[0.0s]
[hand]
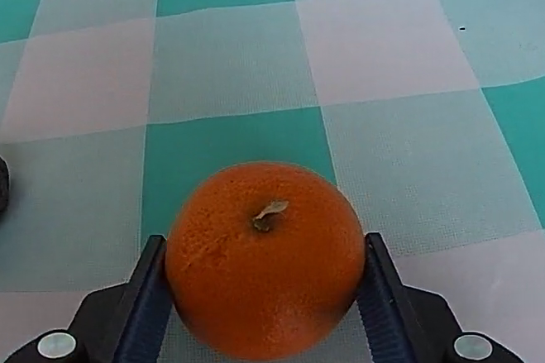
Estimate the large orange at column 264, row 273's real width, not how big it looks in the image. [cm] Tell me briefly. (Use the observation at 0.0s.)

I'd say 4.2 centimetres.

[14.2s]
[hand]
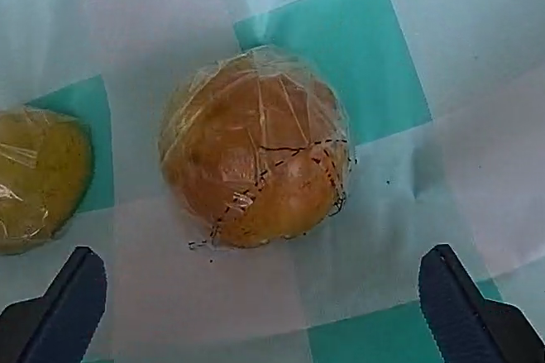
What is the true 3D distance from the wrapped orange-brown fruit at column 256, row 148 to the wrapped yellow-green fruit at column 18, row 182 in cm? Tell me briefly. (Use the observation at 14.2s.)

It comes to 8.5 centimetres.

